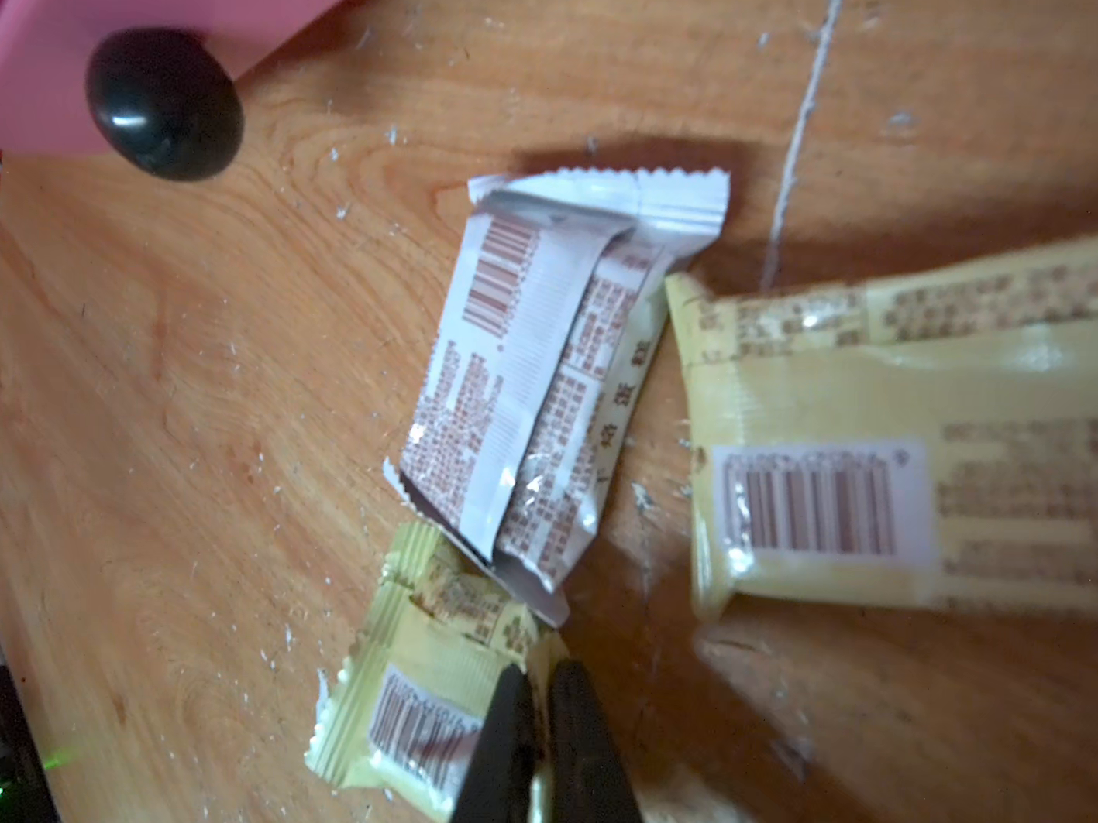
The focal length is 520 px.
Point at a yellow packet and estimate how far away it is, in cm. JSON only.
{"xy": [1015, 430], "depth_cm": 5.9}
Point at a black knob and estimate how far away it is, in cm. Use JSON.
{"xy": [163, 97], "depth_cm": 11.3}
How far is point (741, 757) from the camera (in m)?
0.09
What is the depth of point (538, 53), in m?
0.12
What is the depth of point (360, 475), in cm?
15.1
